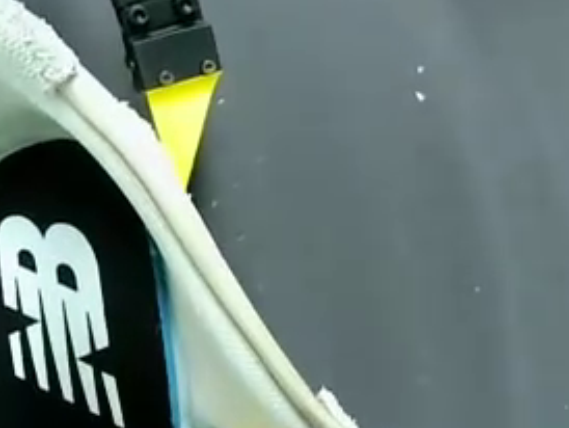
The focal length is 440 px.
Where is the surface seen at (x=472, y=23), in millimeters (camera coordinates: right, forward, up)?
(109, 212, 106)

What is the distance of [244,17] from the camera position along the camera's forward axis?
0.587ft

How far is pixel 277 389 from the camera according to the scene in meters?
0.091

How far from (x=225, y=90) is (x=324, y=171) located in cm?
4.9

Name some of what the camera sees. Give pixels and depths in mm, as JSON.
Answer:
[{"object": "insole", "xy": [52, 316], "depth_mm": 112}]

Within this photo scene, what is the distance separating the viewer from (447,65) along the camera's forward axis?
0.198 metres

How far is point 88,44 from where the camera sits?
0.528 ft

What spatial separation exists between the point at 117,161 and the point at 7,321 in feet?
0.229

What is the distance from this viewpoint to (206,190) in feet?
0.511

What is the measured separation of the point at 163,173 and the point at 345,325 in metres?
0.098

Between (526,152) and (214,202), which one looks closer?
(214,202)

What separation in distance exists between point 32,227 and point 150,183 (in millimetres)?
58

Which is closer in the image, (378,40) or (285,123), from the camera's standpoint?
(285,123)

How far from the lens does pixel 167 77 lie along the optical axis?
106 mm

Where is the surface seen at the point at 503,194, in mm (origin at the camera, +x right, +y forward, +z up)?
(103, 187, 13)

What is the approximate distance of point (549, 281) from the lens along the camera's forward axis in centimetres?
18.4

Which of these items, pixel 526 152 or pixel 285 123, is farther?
pixel 526 152

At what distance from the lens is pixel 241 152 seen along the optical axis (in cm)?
16.2
